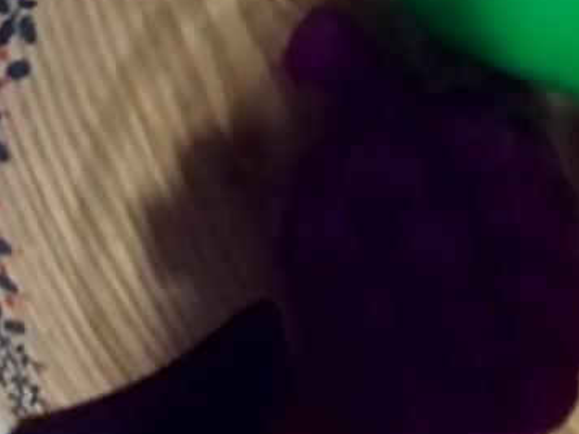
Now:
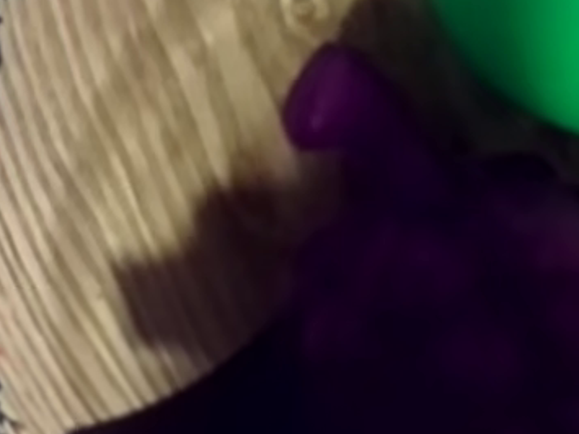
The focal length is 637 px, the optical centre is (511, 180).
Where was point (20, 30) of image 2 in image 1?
[53, 11]
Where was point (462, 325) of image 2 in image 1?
[420, 215]
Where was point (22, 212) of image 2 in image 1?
[51, 167]
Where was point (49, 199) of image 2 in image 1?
[77, 155]
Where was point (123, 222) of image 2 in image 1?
[140, 172]
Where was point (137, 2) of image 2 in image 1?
out of view
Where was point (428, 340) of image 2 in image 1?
[394, 228]
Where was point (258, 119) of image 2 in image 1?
[254, 78]
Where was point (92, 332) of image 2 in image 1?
[110, 271]
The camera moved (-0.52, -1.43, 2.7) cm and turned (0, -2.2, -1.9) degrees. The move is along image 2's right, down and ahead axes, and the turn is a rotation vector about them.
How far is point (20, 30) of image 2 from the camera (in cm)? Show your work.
Match in image 1: (53, 11)
Lens distortion: too large to triangulate
Depth ≈ 9.9 cm
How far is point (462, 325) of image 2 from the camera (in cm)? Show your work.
Match in image 1: (420, 215)
Lens distortion: small
Without the rotation = (420, 215) rotated by (0, 2.2, 1.9) degrees = (444, 212)
Parallax in y = 212 - 325 = -113 px
Pixels from centre = 212 - 180 = 32 px
Depth = (focal length × move down - pixels from centre × move ahead) / parallax = (637 × (-1.43) - 32 × 2.7) / (-113) = (-910.91 - 86.4) / (-113) = -997.31 / (-113) = 8.8 cm
